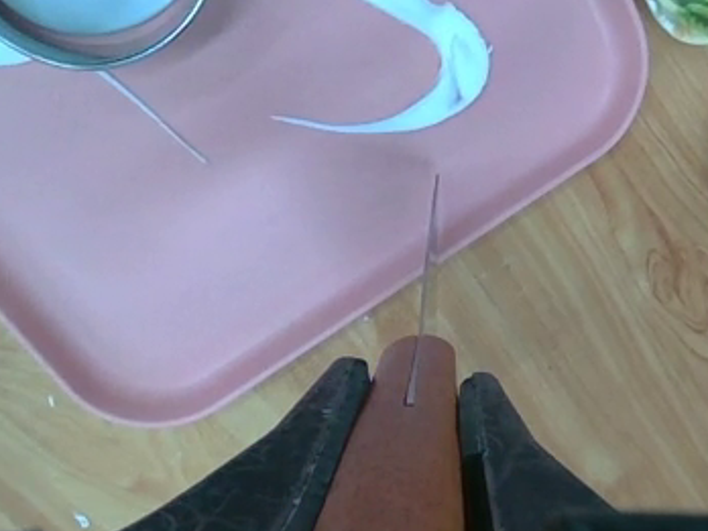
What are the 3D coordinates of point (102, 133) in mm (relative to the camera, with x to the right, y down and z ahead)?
(-74, -40, 271)

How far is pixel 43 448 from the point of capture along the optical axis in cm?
30.0

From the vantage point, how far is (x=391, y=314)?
12.26 inches

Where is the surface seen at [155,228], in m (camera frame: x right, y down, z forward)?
(-0.061, -0.011, 0.284)

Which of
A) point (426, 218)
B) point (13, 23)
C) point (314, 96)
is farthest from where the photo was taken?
point (426, 218)

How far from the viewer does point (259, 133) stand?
280 mm

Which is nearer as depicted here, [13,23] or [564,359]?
[13,23]

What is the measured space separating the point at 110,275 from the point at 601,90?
0.574 feet

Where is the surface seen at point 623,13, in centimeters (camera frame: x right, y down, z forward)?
(9.0, -8.4, 28.3)

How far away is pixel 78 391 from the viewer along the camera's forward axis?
29.0cm

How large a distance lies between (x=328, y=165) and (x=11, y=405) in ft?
0.420

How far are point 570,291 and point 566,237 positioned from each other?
2.2 cm

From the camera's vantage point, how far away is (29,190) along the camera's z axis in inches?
10.71

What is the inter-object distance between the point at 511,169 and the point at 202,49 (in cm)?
11.0

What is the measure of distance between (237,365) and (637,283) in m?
0.154

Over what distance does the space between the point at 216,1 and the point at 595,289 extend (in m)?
0.170

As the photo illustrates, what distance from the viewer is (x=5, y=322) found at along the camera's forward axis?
0.894 feet

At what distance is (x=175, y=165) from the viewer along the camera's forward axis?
27.9 centimetres

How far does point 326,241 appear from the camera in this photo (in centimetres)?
29.7

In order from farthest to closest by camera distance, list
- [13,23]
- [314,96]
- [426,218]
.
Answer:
[426,218] → [314,96] → [13,23]

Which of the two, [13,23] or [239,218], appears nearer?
[13,23]

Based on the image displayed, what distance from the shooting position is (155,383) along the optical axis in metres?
0.300

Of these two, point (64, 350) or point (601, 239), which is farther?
point (601, 239)
